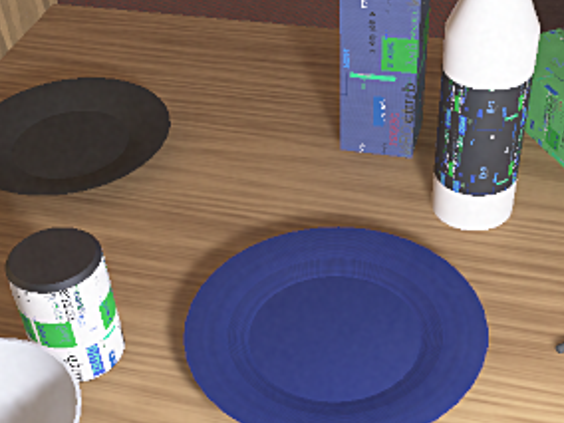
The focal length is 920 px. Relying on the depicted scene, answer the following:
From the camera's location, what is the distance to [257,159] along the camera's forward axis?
968 millimetres

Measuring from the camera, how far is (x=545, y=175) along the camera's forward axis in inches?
36.29

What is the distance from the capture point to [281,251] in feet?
2.74

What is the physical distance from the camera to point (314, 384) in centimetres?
72.3

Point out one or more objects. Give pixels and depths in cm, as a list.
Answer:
- plate [66, 136]: 101.3 cm

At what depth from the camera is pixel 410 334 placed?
2.492 ft

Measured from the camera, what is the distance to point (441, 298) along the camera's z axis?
780 mm

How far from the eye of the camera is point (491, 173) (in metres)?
0.82
